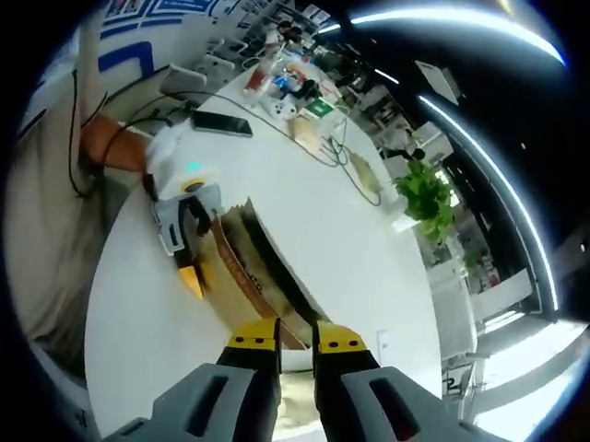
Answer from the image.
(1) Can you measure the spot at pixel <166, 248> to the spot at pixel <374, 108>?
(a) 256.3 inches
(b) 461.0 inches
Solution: a
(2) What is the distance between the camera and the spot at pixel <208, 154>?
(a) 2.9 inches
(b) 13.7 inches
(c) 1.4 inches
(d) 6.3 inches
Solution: b
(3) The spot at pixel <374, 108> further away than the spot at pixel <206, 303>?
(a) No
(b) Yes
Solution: b
